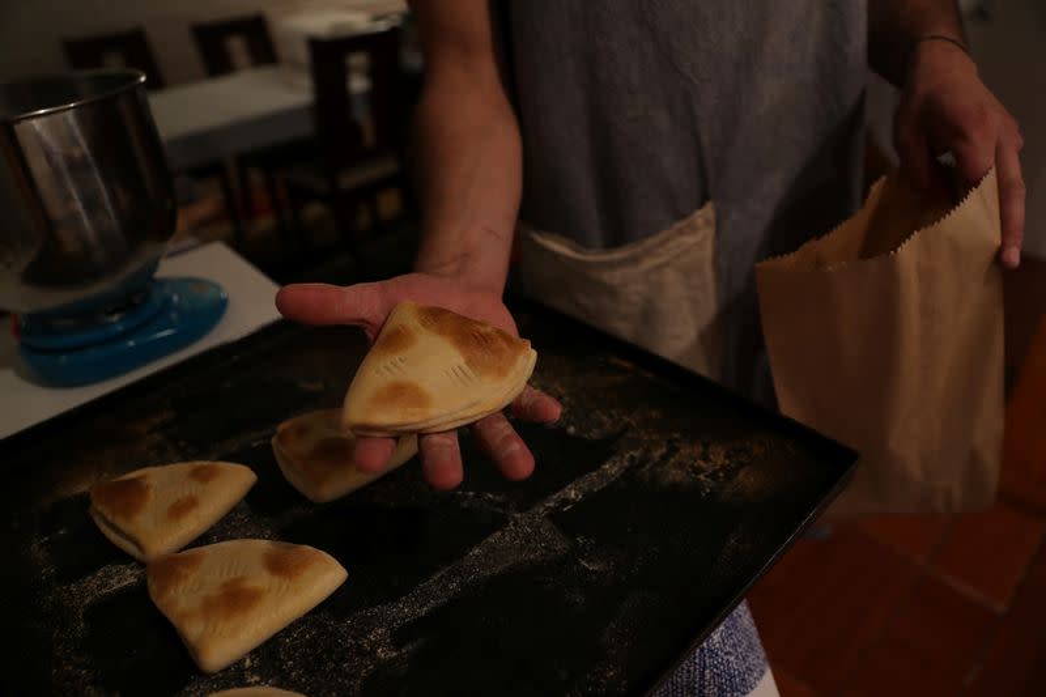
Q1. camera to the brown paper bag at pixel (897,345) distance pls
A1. about 77.1 centimetres

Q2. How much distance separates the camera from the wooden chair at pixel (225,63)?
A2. about 322.8 centimetres

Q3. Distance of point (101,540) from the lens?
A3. about 74.2 centimetres

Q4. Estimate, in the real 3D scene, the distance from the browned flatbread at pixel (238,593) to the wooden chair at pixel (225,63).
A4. about 291.0 centimetres

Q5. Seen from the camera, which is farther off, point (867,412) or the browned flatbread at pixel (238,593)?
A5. point (867,412)

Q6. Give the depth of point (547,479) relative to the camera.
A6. about 76.3 centimetres

